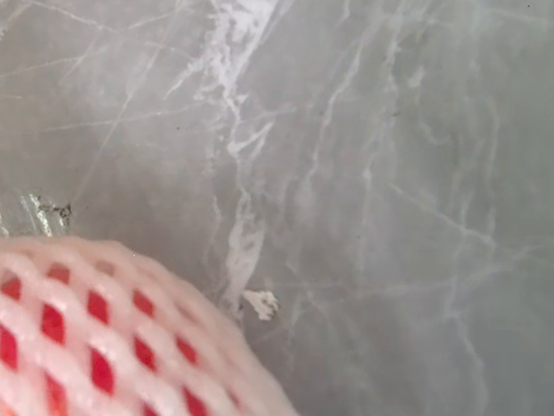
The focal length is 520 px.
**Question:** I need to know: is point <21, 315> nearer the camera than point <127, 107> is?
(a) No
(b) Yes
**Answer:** b

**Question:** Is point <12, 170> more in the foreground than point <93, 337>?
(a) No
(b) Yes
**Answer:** a

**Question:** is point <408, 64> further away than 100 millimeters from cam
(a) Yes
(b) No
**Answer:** a

